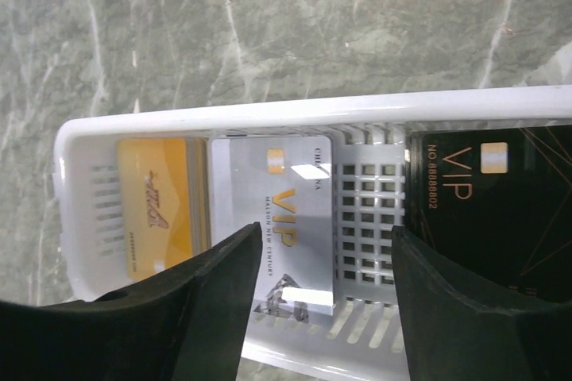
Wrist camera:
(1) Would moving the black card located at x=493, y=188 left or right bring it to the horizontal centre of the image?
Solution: Left
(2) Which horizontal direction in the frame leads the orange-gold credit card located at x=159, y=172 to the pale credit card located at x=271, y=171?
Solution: Right
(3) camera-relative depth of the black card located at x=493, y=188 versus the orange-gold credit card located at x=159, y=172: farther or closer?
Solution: Closer
